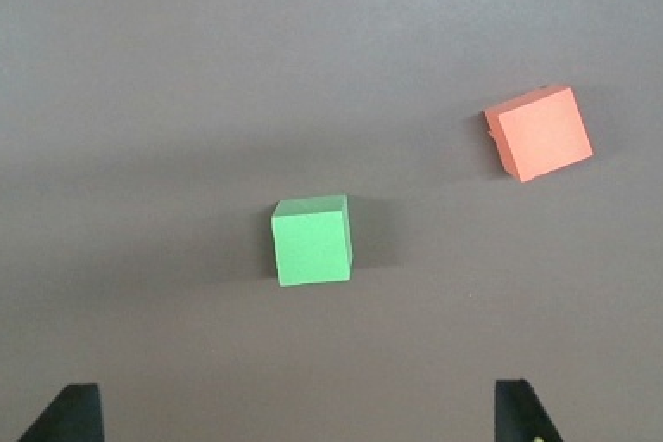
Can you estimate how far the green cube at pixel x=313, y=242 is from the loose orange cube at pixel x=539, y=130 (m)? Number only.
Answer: 0.203
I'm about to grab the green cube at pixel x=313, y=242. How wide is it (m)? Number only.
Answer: 0.064
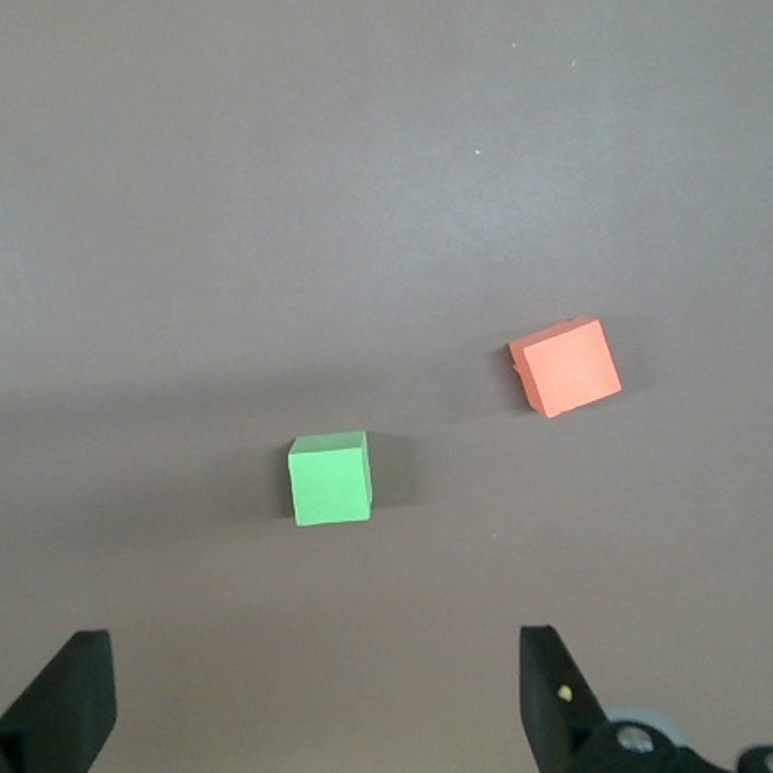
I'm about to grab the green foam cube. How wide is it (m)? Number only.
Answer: 0.062
